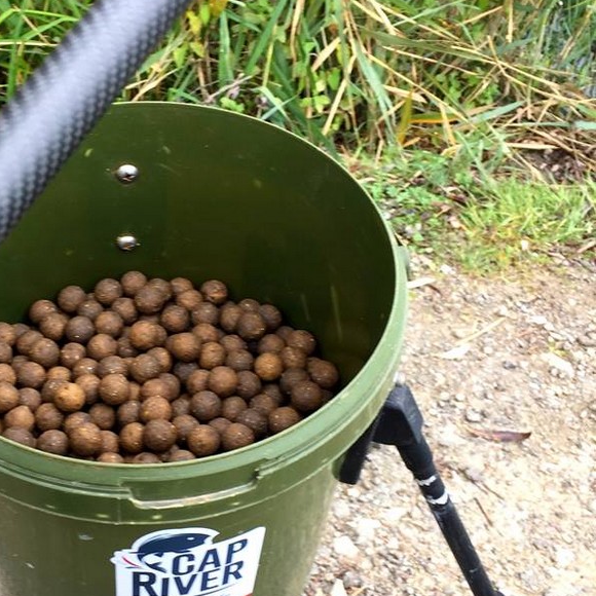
**How far does the plastic bucket rim lie from the point of view of this shot?**
~77.5 cm.

**What is the depth value of the white sticker label?**
~83.6 cm.

**From this vantage point, how far off is the fallen dry leaf at column 500, row 435?**
~137.3 cm.

**Please tell me the depth of the spot at column 303, row 454 as seen from the camera.**
~79.8 cm.

**How far off is the spot at column 57, row 337 from the white sticker label at column 185, row 574?**
~36.1 cm.

**For this photo, is the spot at column 172, row 508 or the spot at column 57, row 337 closer to the camera?**
The spot at column 172, row 508.

**The spot at column 8, row 344 is how far from the camera?**
~112.3 cm.

**Checking: how far is the plastic bucket rim at column 215, row 463 from the fallen dry leaf at column 500, row 435?**
~67.9 cm.

